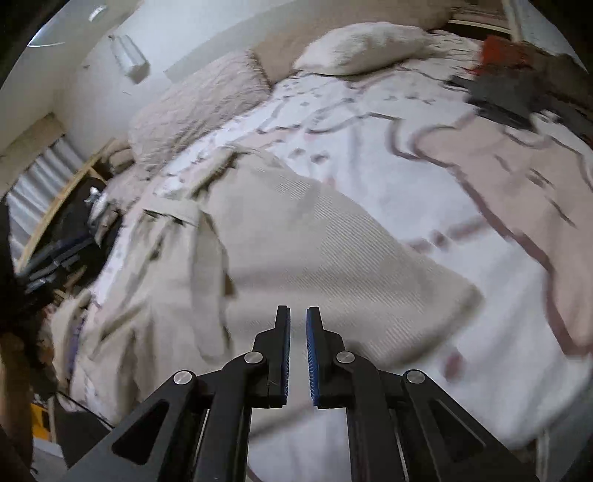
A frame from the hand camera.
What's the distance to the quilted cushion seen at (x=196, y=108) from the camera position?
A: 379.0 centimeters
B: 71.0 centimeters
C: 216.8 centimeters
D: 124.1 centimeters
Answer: B: 71.0 centimeters
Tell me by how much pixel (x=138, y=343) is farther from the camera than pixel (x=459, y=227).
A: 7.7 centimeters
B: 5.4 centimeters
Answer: A: 7.7 centimeters
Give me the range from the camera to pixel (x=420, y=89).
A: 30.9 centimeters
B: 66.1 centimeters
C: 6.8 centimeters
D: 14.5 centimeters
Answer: A: 30.9 centimeters
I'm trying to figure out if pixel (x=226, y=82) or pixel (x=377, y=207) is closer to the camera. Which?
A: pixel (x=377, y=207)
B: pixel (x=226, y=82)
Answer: A: pixel (x=377, y=207)
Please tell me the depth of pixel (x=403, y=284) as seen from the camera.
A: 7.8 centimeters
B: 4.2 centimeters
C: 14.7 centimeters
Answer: C: 14.7 centimeters
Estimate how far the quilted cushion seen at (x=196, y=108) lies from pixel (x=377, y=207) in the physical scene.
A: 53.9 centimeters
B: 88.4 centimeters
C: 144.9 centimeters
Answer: B: 88.4 centimeters
